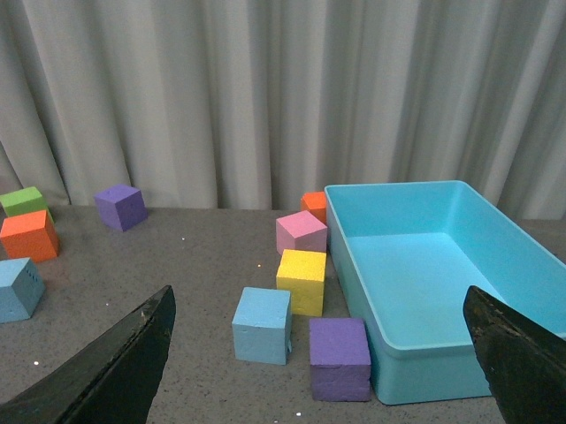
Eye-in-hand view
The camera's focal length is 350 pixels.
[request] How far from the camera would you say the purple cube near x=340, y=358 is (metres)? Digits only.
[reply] 0.338
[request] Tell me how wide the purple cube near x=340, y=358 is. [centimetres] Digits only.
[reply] 5.6
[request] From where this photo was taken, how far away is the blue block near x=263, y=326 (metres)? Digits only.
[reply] 0.376
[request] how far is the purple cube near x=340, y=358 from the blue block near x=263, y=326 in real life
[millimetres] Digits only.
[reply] 88
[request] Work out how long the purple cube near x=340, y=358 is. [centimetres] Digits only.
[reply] 8.3
